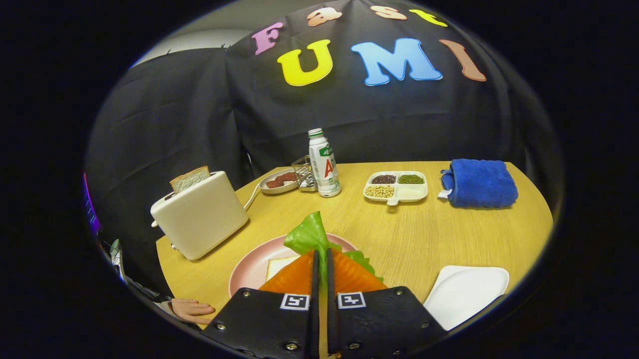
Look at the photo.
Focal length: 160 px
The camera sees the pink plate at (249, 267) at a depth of 215mm.
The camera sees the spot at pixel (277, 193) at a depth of 523mm.
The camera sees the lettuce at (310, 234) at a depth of 155mm.
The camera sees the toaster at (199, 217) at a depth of 270mm.
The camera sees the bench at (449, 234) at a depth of 209mm.
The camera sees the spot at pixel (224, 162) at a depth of 914mm.
